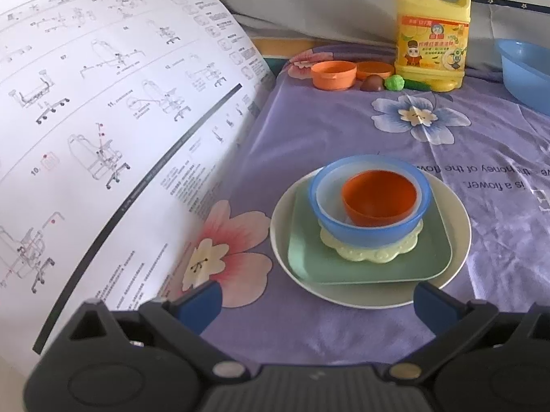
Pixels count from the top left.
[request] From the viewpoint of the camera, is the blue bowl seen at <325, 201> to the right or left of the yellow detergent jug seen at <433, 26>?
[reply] left
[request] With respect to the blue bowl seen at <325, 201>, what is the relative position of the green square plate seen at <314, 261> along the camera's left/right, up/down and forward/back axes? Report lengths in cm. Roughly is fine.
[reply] 1 cm left, then 5 cm down, then 0 cm forward
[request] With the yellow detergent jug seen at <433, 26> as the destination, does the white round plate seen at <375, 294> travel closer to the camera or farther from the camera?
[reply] farther
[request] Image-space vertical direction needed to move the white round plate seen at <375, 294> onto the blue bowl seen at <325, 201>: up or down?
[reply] up
